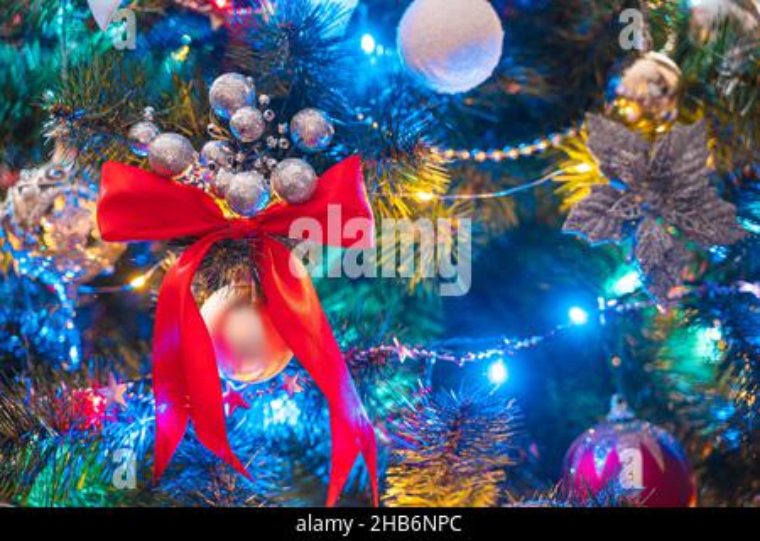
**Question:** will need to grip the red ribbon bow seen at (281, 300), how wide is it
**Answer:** 12.8 centimeters

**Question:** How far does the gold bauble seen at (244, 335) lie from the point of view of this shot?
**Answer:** 73.3 centimeters

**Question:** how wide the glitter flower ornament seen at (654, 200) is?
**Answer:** 10.4 centimeters

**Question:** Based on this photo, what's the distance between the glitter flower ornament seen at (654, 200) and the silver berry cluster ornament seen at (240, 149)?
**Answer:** 26.0 centimeters

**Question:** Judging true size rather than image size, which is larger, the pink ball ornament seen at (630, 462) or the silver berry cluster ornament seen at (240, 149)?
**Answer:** the silver berry cluster ornament

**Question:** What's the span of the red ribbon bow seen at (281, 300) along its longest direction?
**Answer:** 20.4 centimeters

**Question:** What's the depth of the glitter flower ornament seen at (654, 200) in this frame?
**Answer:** 83.1 centimeters

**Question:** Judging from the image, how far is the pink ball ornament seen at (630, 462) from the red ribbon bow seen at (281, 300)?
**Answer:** 24.8 centimeters

